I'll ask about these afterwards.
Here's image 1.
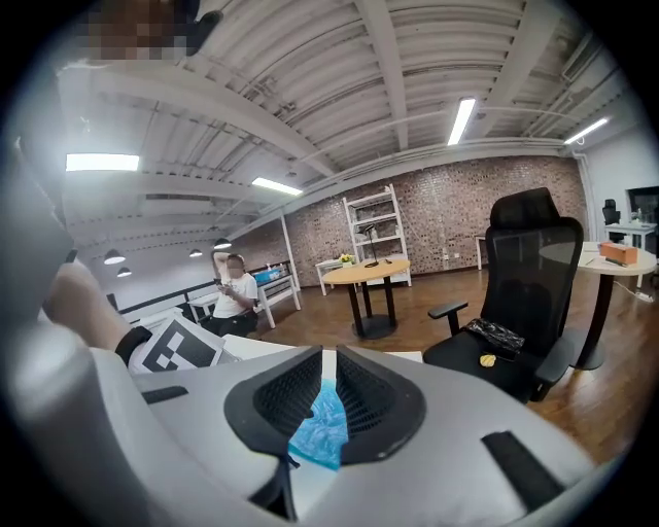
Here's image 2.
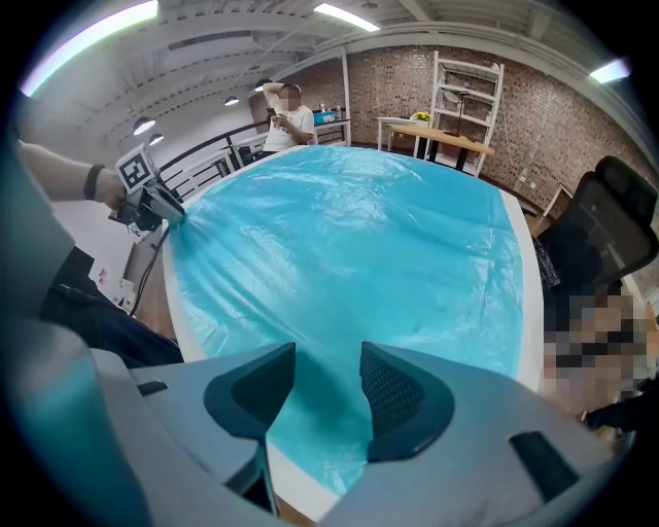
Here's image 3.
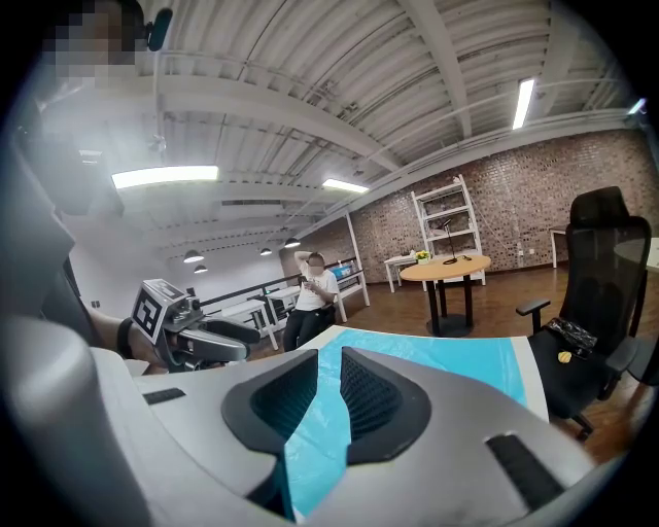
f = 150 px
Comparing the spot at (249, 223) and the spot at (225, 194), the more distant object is the spot at (249, 223).
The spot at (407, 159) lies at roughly 3.03 m from the camera.
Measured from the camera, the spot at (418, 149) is 2.62 m away.
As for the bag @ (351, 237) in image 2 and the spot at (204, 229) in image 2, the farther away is the spot at (204, 229) in image 2.
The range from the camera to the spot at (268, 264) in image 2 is 0.16 m.
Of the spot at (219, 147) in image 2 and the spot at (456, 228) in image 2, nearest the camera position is the spot at (456, 228) in image 2.
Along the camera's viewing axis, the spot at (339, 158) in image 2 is 0.37 m out.
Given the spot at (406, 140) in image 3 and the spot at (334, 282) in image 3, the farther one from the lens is the spot at (406, 140) in image 3.
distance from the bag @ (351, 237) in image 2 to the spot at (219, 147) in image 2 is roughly 3.38 m
